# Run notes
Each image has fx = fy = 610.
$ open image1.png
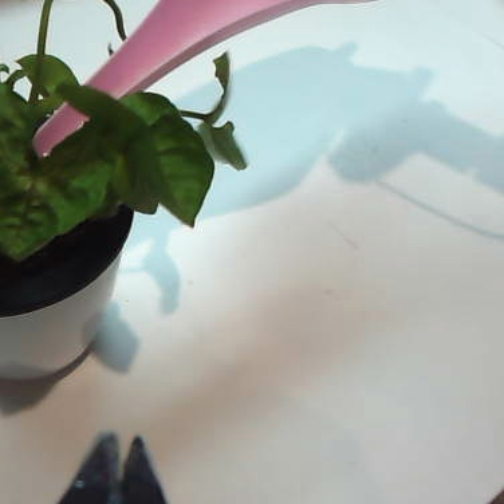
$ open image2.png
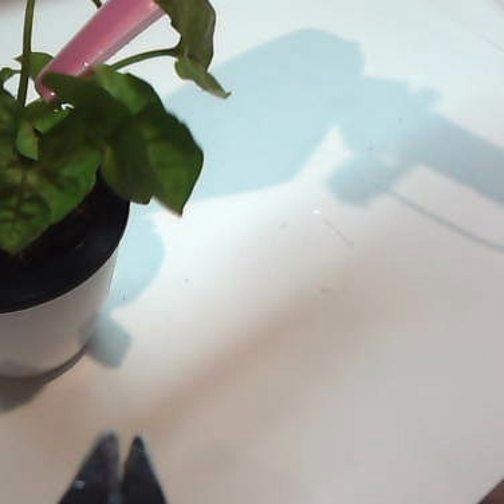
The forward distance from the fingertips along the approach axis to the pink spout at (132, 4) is twenty-four centimetres.
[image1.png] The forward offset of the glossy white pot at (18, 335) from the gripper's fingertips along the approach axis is seventeen centimetres.
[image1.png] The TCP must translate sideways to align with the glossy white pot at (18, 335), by seven centimetres to the left.
